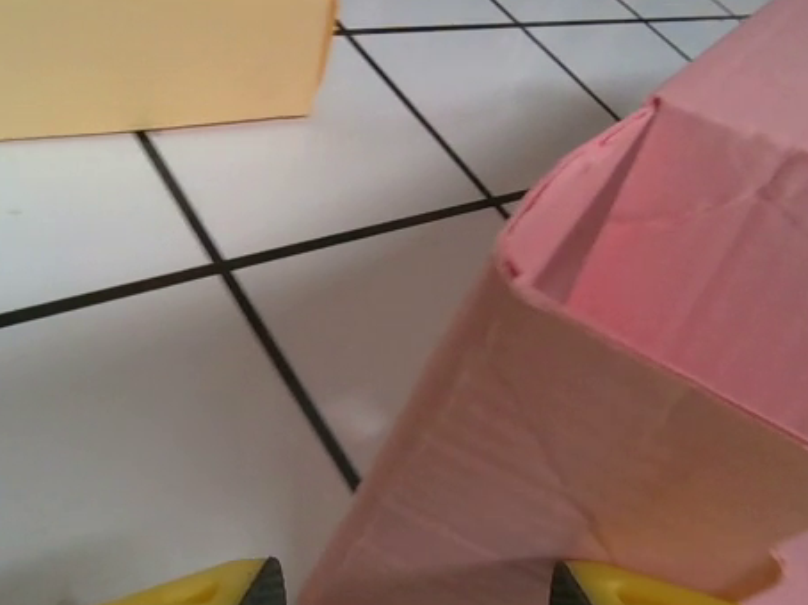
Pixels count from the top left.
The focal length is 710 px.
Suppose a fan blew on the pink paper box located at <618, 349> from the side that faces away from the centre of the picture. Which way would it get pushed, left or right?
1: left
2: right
1

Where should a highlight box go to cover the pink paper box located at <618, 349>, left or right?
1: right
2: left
1

